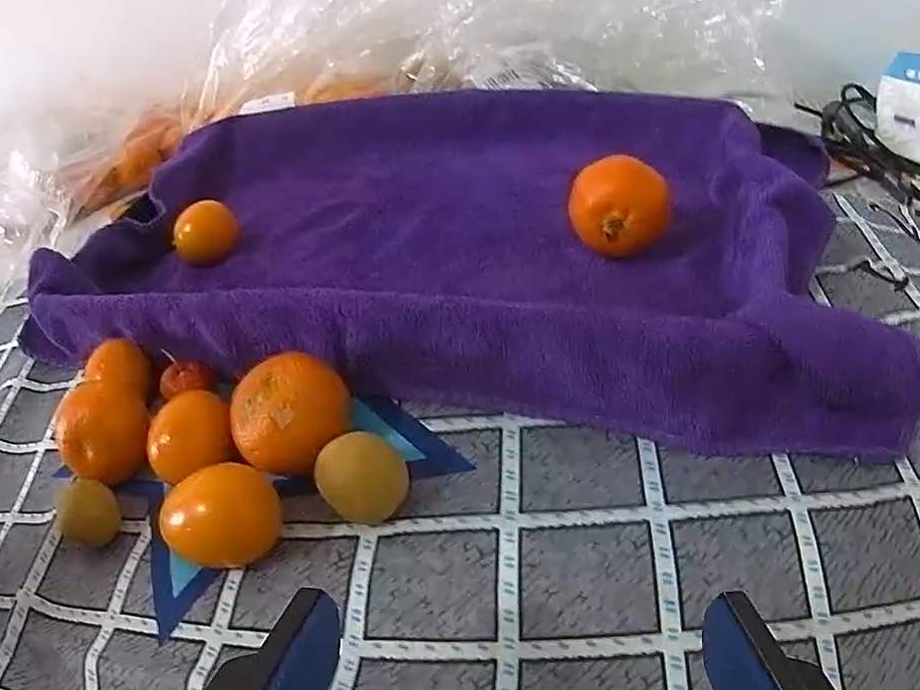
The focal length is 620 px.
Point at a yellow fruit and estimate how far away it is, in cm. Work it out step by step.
Position in the image: (361, 473)
Endpoints: (328, 443), (395, 510)
Size in the image = sqrt((395 - 328)^2 + (510 - 443)^2) = 95 px
Real size: about 2.7 cm
Depth = focal length * real size / size in the image = 620 * 2.7 / 95 = 17.6 cm
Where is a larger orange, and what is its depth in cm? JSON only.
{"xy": [98, 423], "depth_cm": 18.2}
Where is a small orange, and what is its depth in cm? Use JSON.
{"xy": [618, 206], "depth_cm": 22.5}
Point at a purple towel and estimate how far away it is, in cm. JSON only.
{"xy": [406, 246], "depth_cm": 26.9}
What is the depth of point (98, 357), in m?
0.21
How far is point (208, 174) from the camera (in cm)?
32.4
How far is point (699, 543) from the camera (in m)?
0.17
